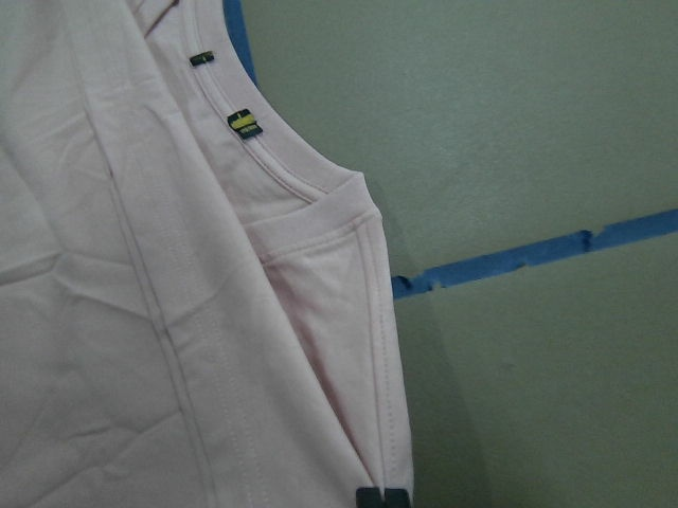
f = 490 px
<question>What's the length of the vector from the spot at pixel (54, 378) to the spot at pixel (77, 432), in centimeters? Tell me briefly.</question>
<answer>The distance is about 2.6 centimetres.</answer>
<question>Figure out whether the spot at pixel (126, 146) or the spot at pixel (77, 432) is nearer the camera. Tell me briefly.</question>
<answer>That would be the spot at pixel (77, 432).</answer>
<question>nearer the camera? the spot at pixel (54, 378) or the spot at pixel (66, 122)
Tell me briefly.</question>
<answer>Closer: the spot at pixel (54, 378)</answer>
<question>Which has the larger depth value, the spot at pixel (638, 474) or the spot at pixel (203, 114)? Tell me briefly.</question>
<answer>I think the spot at pixel (203, 114).</answer>
<question>How much distance separates the camera from the spot at pixel (293, 221), in centimeters? Tell me briefly.</question>
<answer>Estimated at 21.9 centimetres.</answer>
